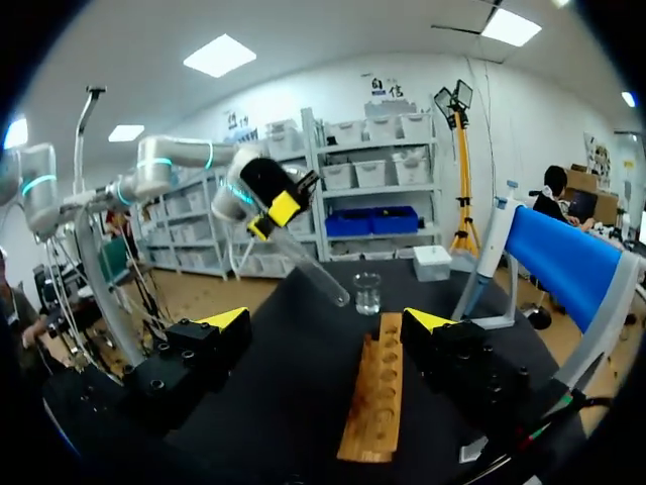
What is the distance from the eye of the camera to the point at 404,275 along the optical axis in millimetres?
636

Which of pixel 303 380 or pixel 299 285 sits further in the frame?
pixel 299 285

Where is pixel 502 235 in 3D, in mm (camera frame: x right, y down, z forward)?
(246, 0, 226)

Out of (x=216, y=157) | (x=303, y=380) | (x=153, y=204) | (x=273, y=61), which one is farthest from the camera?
(x=153, y=204)

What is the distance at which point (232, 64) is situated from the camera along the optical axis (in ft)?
5.287

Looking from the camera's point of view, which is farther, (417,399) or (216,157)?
(216,157)

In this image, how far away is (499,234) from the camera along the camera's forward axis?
228 millimetres

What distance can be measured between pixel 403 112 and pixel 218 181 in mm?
2263

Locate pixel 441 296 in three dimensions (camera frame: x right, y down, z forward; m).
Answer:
(0.298, 0.157, 0.484)

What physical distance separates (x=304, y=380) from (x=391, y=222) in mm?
1648

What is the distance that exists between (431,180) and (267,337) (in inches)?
85.91

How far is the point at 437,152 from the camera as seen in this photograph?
5.935 feet

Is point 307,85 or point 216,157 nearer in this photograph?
point 216,157

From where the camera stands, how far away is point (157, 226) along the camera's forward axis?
301.5 cm

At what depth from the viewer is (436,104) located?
165.4cm

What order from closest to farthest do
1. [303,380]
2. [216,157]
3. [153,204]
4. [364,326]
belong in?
[303,380], [364,326], [216,157], [153,204]

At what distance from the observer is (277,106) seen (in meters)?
2.300

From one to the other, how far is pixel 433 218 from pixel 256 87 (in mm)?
2833

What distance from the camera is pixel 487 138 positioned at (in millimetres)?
1769

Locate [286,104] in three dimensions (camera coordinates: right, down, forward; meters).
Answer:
(-0.516, -1.646, 2.269)

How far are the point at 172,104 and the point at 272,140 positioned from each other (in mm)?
1959

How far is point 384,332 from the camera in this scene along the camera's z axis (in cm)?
29.6

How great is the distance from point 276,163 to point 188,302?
244.4cm
